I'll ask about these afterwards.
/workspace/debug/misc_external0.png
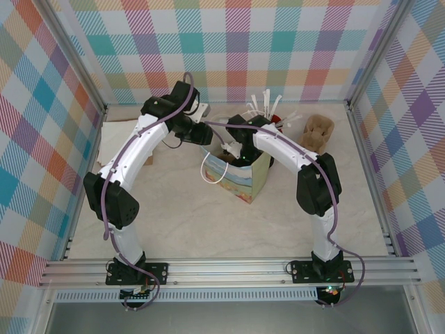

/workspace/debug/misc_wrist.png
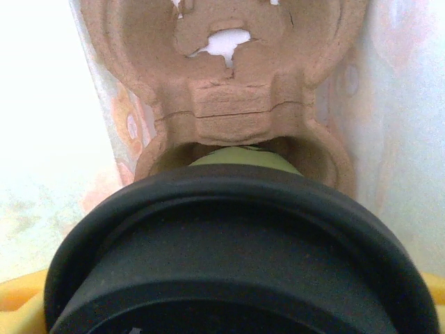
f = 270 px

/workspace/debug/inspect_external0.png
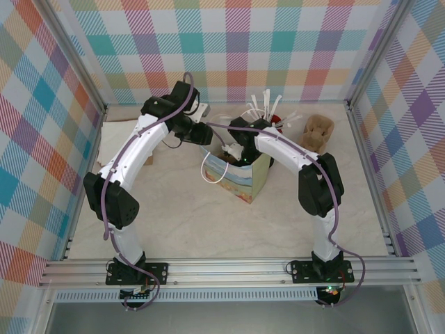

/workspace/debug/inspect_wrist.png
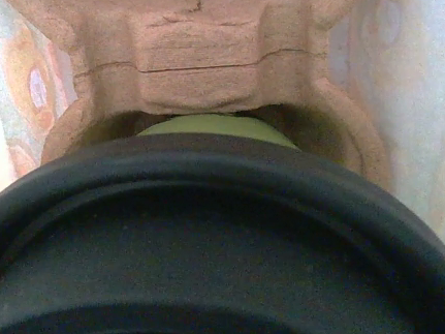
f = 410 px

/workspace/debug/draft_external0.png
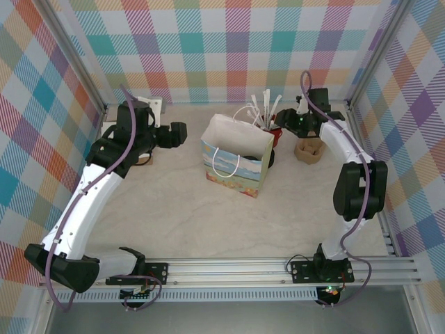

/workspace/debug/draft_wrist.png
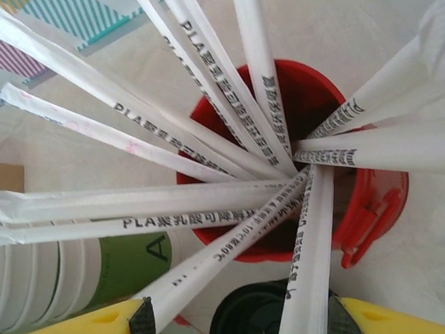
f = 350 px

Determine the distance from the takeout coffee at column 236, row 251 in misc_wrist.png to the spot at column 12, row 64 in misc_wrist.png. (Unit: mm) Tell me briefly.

Approximately 180 mm.

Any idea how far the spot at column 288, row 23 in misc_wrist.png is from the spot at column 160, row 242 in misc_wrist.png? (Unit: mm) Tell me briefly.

Around 131 mm, point to point.

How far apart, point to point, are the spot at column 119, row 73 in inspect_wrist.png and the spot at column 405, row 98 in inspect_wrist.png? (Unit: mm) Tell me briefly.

About 104 mm, straight-line.

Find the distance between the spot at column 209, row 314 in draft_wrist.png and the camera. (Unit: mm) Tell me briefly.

304 mm or so.

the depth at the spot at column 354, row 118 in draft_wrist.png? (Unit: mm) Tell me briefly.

Depth: 126 mm.

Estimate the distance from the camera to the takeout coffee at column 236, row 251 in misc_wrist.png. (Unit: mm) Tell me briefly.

Maybe 50 mm.

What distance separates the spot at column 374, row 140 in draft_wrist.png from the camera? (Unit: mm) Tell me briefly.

Depth: 114 mm.

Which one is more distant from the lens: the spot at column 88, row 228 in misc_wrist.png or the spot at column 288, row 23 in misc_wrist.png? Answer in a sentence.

The spot at column 288, row 23 in misc_wrist.png is the farther one.

